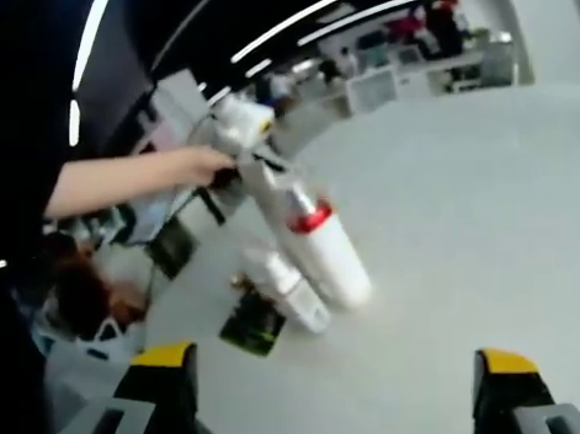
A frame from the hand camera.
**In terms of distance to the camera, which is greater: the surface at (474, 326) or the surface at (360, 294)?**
the surface at (360, 294)

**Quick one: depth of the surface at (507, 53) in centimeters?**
roughly 111.6 centimeters

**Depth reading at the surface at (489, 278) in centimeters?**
roughly 20.4 centimeters

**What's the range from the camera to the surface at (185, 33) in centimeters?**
roughly 306.3 centimeters

